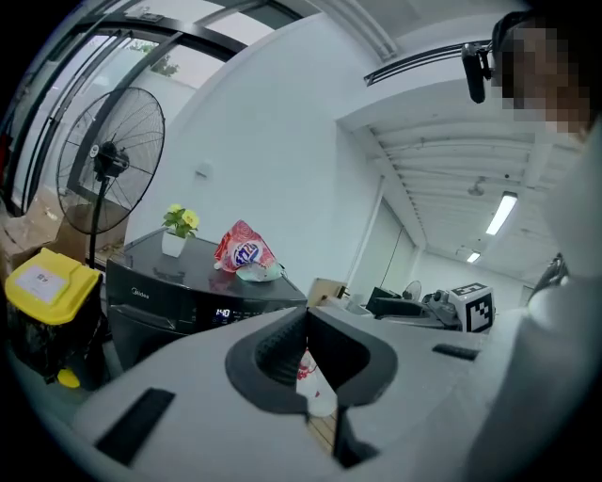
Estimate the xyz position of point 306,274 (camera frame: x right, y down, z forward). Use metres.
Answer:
(0.032, 0.386, 1.501)

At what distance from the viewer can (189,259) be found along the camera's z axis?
390mm

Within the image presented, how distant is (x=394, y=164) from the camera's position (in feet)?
6.264

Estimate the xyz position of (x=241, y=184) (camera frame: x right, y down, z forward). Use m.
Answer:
(-0.460, -0.407, 0.966)

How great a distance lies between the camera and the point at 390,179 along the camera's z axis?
6.842ft

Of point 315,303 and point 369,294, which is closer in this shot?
point 315,303

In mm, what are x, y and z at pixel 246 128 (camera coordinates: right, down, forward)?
(-427, -838, 875)

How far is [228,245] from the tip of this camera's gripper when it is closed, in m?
0.442

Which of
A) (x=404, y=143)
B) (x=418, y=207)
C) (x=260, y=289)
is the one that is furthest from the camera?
(x=418, y=207)

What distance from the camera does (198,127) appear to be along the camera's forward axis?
69.5cm

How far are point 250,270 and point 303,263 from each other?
1020 millimetres

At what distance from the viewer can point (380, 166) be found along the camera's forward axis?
183.7 centimetres

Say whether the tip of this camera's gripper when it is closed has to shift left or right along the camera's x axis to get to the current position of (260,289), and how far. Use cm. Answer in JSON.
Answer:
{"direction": "left", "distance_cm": 14.4}

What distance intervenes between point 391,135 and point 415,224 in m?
2.978

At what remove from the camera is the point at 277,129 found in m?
1.001

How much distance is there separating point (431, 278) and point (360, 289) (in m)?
4.195

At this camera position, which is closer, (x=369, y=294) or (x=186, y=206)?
(x=186, y=206)

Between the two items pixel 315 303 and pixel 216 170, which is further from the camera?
pixel 315 303

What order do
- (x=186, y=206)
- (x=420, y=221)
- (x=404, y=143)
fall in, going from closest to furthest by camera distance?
(x=186, y=206) → (x=404, y=143) → (x=420, y=221)

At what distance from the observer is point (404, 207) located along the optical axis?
8.971 feet

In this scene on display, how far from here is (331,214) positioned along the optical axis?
152.7cm

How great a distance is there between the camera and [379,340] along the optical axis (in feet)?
0.168

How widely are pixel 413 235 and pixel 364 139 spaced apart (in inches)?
146.92

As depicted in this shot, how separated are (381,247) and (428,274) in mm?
3842

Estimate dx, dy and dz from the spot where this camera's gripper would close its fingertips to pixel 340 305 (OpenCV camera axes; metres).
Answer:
(0.472, 0.798, 1.566)

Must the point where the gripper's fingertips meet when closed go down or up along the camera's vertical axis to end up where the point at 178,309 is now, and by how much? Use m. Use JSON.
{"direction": "down", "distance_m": 0.110}

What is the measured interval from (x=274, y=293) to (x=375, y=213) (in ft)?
6.724
